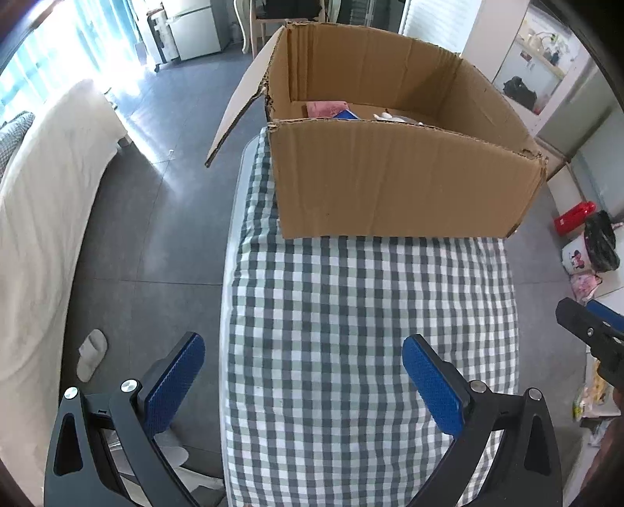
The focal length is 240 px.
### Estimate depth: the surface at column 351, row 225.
about 0.216m

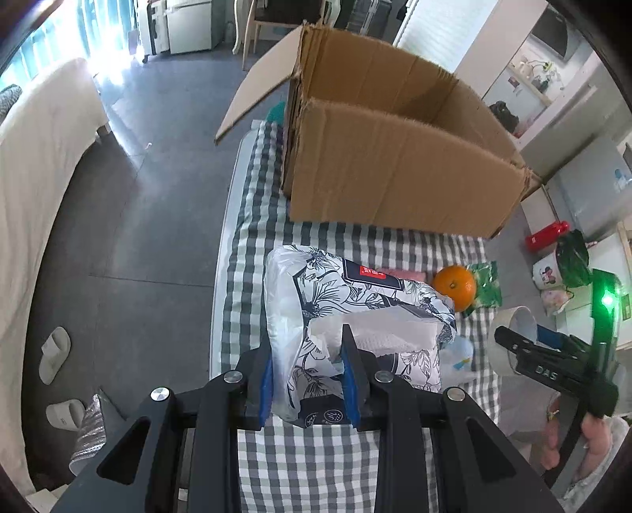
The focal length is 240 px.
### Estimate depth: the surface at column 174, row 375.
about 0.613m

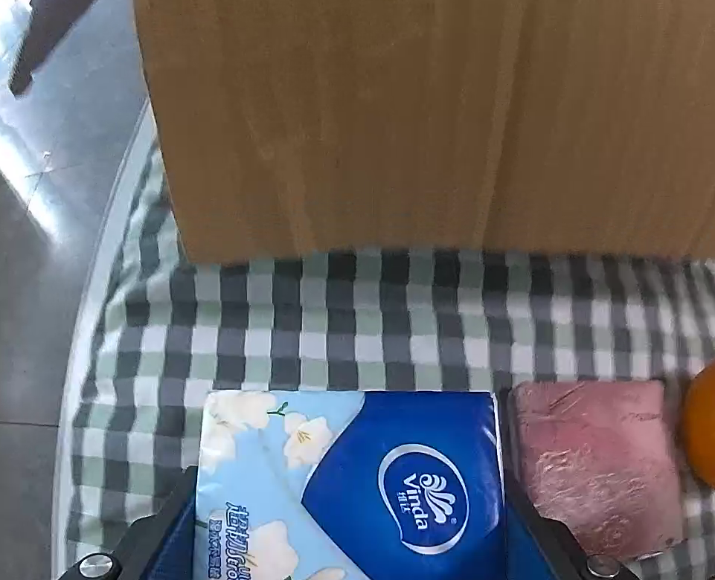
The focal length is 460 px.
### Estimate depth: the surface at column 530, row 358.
about 0.152m

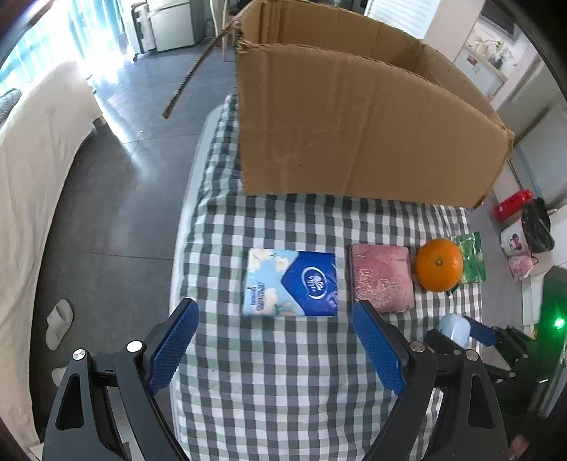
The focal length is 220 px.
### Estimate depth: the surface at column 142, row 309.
about 0.626m

